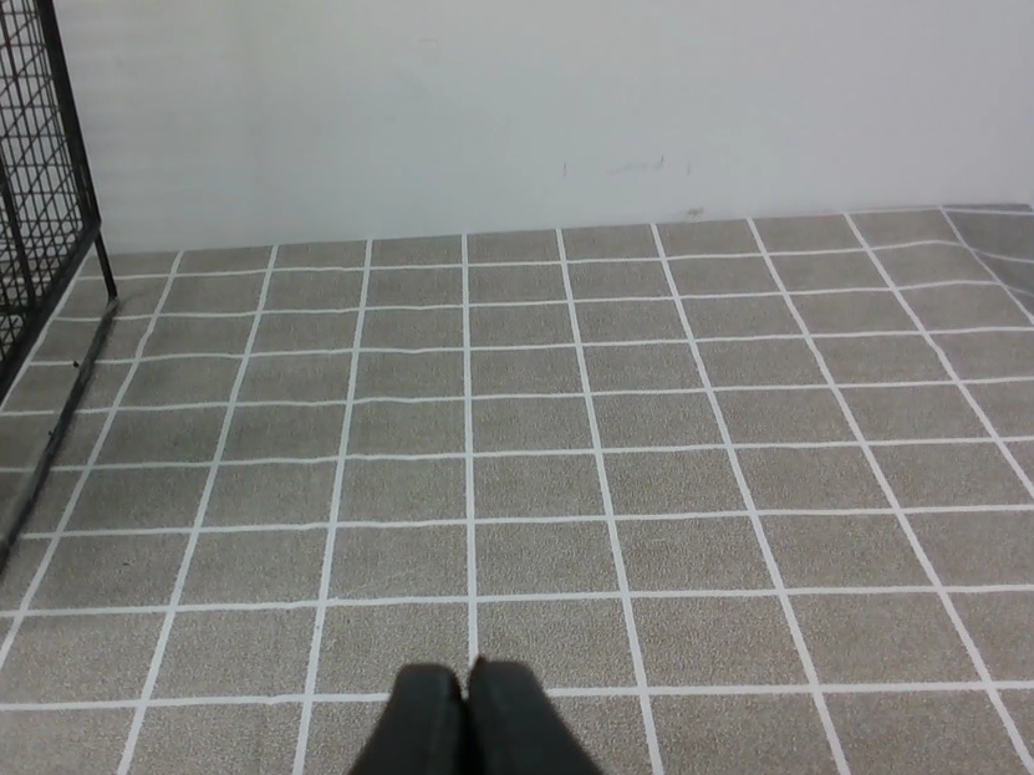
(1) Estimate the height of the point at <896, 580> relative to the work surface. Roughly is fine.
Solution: 0 centimetres
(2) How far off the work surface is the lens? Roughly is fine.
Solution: 24 centimetres
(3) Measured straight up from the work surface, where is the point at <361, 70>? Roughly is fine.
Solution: 8 centimetres
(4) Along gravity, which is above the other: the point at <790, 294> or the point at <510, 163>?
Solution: the point at <510, 163>
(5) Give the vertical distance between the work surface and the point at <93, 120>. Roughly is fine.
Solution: 7 centimetres
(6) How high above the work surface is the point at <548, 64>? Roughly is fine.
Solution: 8 centimetres
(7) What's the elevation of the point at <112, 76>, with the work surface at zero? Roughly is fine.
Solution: 9 centimetres
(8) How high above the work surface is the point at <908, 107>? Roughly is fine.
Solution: 5 centimetres
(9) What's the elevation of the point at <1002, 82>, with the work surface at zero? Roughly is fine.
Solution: 6 centimetres
